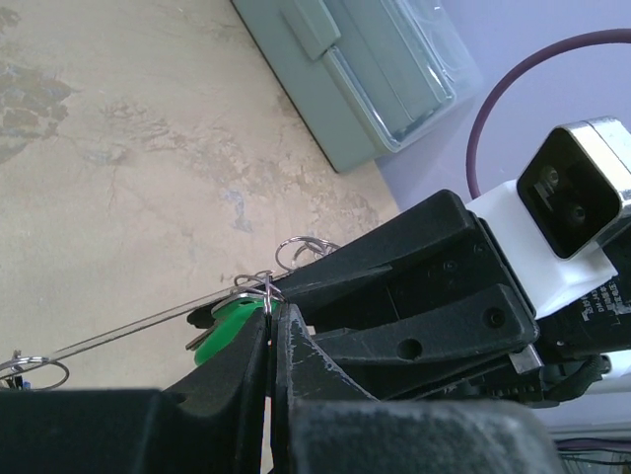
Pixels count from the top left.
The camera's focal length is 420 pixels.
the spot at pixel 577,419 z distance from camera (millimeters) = 724
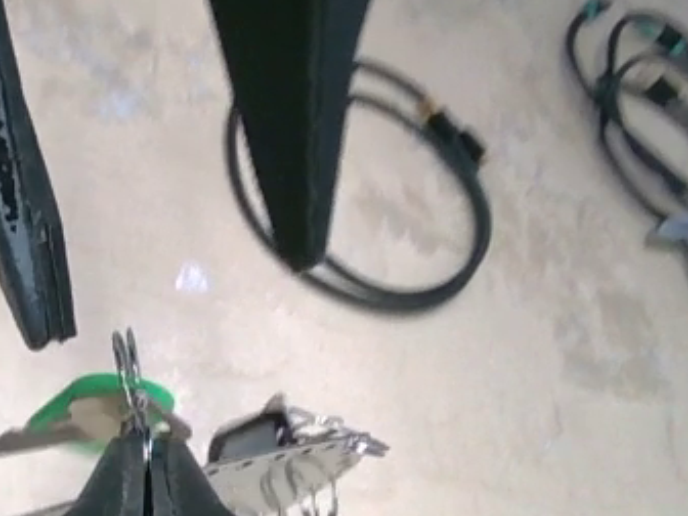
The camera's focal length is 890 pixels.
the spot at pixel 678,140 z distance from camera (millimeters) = 716
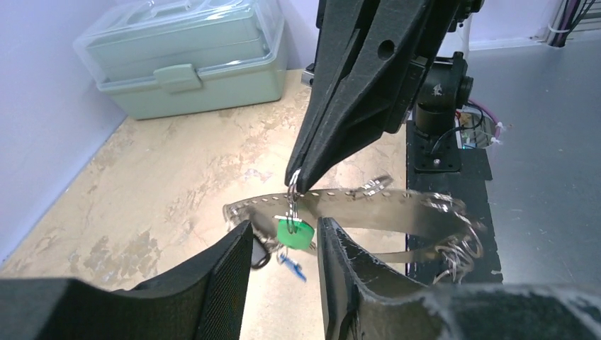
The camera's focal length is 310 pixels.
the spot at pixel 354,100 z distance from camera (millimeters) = 149
